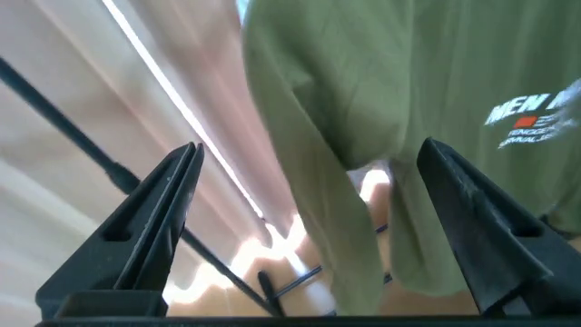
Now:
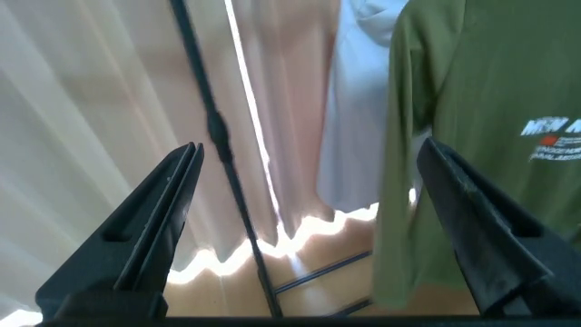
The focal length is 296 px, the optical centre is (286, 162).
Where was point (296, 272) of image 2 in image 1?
[297, 271]
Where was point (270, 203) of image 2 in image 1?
[253, 210]
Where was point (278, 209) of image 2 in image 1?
[263, 215]
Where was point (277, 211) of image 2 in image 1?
[262, 216]
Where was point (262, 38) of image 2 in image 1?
[181, 60]
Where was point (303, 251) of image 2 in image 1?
[301, 248]
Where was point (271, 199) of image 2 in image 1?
[252, 207]
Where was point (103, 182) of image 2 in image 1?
[79, 229]
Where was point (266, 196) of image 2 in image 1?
[245, 206]
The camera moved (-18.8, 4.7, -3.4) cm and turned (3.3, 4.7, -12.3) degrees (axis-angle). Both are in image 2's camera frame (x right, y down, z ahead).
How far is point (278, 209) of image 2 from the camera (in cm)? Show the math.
Same point in image 1: (263, 215)
Lens distortion: small
With the camera's turn undone = (263, 215) rotated by (-3.3, -4.7, 12.3) degrees = (225, 224)
Shift in x = 225 - 278 = -53 px
Pixels from centre = 225 - 286 = -61 px
Depth = (focal length * move right - pixels from centre * move ahead) / shift = (296 * (-18.8) - (-61) * (-3.4)) / (-53) = (-5564.8 - 207.4) / (-53) = -5772.2 / (-53) = 108.9 cm
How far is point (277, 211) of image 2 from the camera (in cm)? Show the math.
Same point in image 1: (262, 216)
Lens distortion: small
With the camera's turn undone = (262, 216) rotated by (-3.3, -4.7, 12.3) degrees = (224, 225)
Shift in x = 224 - 277 = -53 px
Pixels from centre = 224 - 286 = -62 px
Depth = (focal length * move right - pixels from centre * move ahead) / shift = (296 * (-18.8) - (-62) * (-3.4)) / (-53) = (-5564.8 - 210.8) / (-53) = -5775.6 / (-53) = 109.0 cm
